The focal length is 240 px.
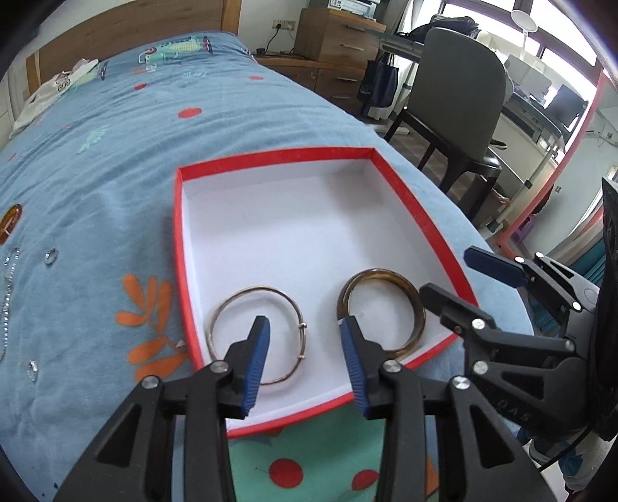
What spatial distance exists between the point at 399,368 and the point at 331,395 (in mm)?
84

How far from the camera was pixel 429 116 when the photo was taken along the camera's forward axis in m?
0.718

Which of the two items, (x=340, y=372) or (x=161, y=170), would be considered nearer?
(x=340, y=372)

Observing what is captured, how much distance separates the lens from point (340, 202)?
0.760 ft

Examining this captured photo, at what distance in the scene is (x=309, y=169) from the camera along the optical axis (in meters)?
0.231

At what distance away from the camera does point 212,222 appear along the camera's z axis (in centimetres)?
19.5

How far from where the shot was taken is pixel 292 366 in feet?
0.488

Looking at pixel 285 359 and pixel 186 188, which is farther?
pixel 186 188

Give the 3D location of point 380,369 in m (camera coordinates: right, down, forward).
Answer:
(0.027, 0.039, 0.076)

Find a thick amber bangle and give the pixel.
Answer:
(418, 313)

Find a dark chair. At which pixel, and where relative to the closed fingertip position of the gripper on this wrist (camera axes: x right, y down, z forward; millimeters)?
[459,100], offset (538, -594, 430)

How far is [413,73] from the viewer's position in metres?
1.138

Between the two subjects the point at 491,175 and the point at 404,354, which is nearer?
the point at 404,354

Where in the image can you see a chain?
(9,270)

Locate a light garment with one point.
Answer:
[50, 89]

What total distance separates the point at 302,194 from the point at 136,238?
0.164m

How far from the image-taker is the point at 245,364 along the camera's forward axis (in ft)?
0.263

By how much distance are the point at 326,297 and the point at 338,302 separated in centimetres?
1.0

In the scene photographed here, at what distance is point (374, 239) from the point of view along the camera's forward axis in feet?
0.703

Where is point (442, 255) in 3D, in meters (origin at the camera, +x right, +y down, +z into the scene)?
(0.119, -0.004, 0.184)

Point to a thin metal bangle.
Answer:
[224,304]

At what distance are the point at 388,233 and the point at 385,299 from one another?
70 mm
